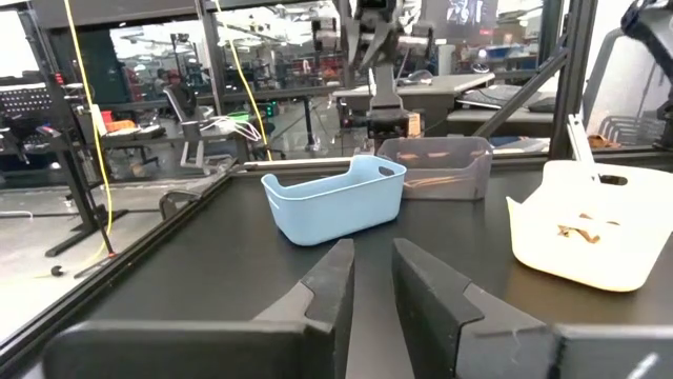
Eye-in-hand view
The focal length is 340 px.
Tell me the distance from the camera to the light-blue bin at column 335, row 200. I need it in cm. 46.0
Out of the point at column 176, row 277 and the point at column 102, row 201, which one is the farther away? point at column 102, row 201
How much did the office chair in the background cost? The photo can't tell me what the chair cost.
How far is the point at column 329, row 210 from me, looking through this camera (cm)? 46.0
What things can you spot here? I can see gripper fingers, several plastic bins, a black table, a robot arm, desks, an office chair and yellow cables.
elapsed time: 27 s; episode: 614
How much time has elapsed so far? 27 seconds
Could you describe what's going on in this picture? A dark gripper reaches over a black tabletop where a few plastic bins are set out. Another robot arm hangs at the far side of the table, inside a dark frame. Behind it is a busy workshop or lab with desks, an office chair and yellow cables.
